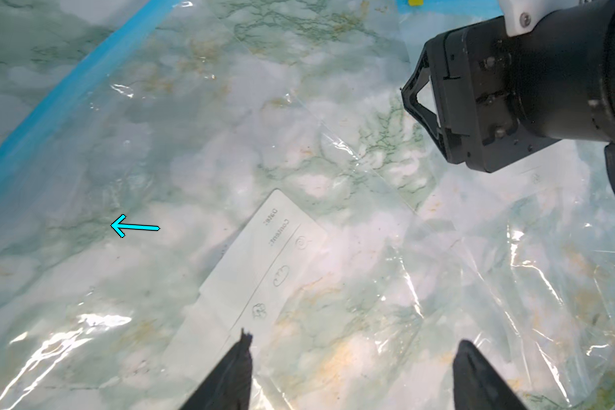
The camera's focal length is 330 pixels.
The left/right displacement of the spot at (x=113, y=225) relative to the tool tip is 147 millimeters to the left.
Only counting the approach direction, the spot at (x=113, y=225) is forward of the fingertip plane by 110 millimeters.
